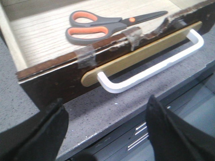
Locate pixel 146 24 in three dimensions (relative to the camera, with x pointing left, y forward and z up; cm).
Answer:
(-6.8, 29.2, 8.6)

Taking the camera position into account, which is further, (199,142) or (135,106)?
(135,106)

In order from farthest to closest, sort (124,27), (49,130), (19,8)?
(19,8) → (124,27) → (49,130)

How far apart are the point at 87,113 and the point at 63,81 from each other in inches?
6.34

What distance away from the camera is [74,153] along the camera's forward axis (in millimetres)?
294

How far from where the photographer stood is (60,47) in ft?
0.841

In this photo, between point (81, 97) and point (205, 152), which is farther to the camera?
point (81, 97)

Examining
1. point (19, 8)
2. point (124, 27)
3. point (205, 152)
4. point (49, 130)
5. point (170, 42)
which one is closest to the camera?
point (205, 152)

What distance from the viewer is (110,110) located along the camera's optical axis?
12.64 inches

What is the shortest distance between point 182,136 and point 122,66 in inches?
5.32

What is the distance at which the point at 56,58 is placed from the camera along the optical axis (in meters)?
0.153

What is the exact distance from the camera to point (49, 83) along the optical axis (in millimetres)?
161

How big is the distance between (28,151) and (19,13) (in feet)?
0.968

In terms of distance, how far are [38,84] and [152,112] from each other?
0.106 m

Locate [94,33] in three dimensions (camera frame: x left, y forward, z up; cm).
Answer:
(2.2, 27.5, 6.7)

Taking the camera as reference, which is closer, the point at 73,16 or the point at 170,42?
the point at 170,42

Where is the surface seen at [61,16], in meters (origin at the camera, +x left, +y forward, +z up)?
(0.084, 0.298, 0.102)

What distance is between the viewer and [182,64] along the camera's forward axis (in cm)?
39.2

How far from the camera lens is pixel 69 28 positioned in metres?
0.264

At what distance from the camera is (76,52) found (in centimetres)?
15.8

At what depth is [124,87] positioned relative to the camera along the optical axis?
0.182 meters

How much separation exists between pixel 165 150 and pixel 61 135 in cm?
6.2

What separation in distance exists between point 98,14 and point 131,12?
0.206 feet
